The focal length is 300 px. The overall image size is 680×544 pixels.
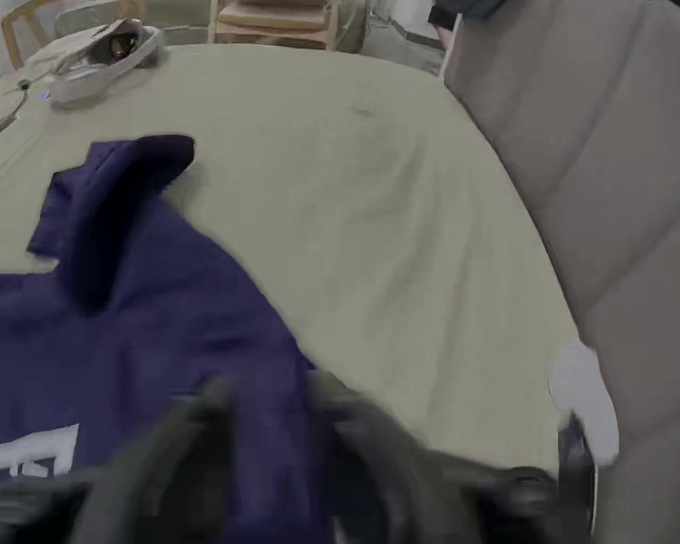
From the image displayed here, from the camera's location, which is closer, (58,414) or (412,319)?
(58,414)

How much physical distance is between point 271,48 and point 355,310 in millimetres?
657

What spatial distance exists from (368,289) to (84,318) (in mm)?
240

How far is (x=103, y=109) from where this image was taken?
1.094 feet

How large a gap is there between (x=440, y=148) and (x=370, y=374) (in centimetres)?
36.5

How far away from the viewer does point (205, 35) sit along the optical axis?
121.1cm

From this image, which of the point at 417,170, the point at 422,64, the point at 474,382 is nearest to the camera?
the point at 474,382

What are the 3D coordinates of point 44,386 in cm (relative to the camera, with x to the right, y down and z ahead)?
(-22.3, 10.1, 14.8)

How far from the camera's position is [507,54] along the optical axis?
39.5cm

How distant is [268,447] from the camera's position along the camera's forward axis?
16.2 centimetres

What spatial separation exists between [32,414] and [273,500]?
0.197 metres

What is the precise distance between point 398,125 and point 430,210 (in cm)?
18.9

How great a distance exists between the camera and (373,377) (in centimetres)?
23.0

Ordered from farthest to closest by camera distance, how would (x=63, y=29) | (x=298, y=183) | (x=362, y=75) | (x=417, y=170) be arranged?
(x=63, y=29)
(x=362, y=75)
(x=417, y=170)
(x=298, y=183)

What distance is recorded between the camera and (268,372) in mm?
191

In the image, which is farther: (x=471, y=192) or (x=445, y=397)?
(x=471, y=192)

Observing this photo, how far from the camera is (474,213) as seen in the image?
367 millimetres

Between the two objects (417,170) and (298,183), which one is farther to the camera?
(417,170)

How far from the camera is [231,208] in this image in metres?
0.282

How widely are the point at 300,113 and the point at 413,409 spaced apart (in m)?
0.406

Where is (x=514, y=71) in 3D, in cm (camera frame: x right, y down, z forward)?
(31.7, -31.9, 39.0)

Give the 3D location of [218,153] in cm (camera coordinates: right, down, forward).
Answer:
(-14.2, -14.2, 32.3)

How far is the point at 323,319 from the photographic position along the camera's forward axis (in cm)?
24.5
